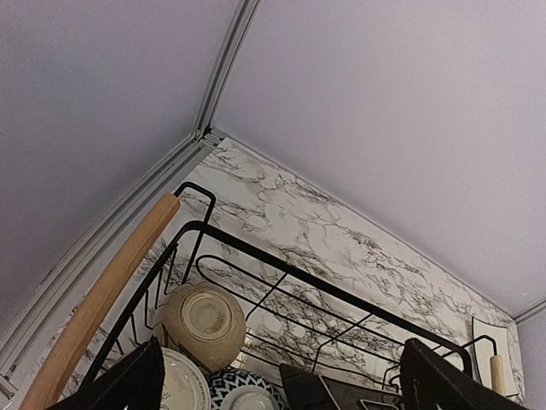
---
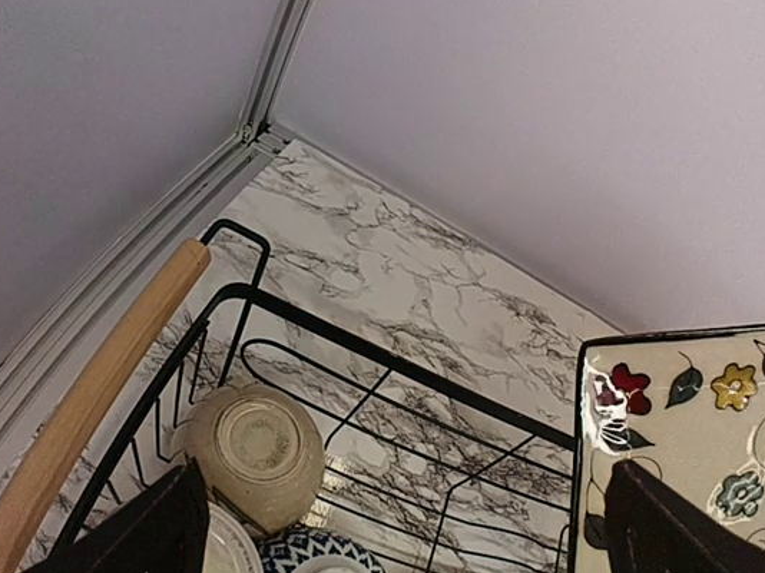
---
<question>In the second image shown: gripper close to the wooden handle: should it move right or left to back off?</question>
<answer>right</answer>
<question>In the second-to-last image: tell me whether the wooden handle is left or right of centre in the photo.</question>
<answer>left</answer>
